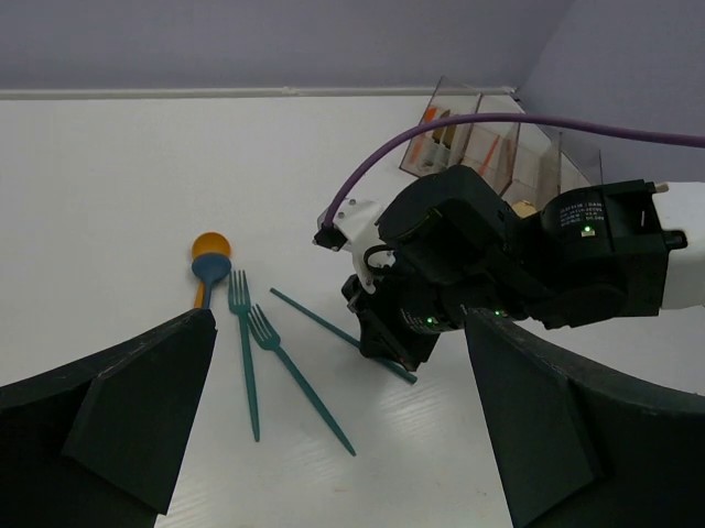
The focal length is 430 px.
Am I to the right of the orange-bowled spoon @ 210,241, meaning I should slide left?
Yes.
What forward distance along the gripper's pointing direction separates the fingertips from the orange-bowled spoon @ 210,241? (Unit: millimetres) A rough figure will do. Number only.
248
